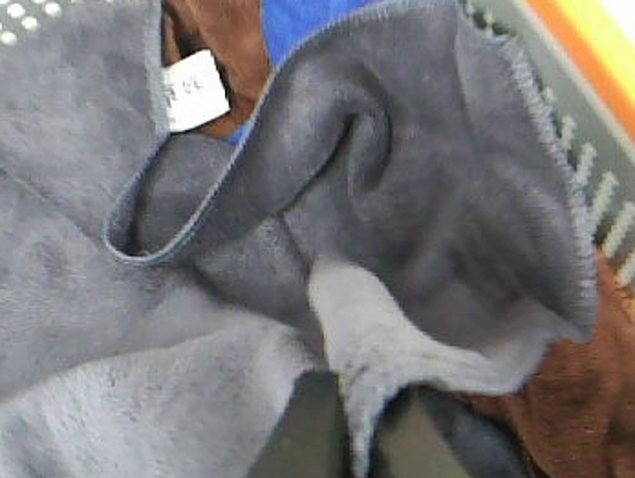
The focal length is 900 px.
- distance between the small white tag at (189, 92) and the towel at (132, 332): 10 centimetres
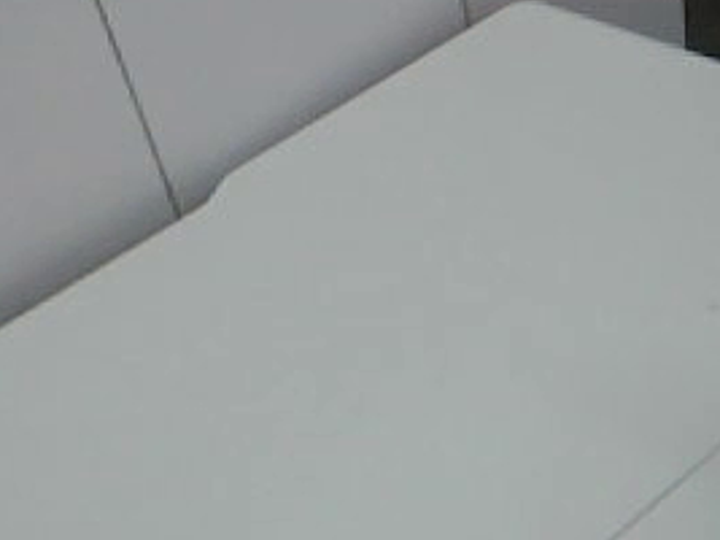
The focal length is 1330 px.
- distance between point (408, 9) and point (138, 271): 41 centimetres
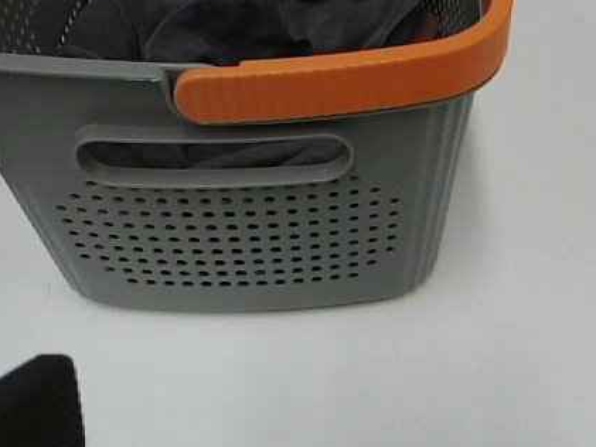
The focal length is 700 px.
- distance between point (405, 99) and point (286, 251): 12 centimetres
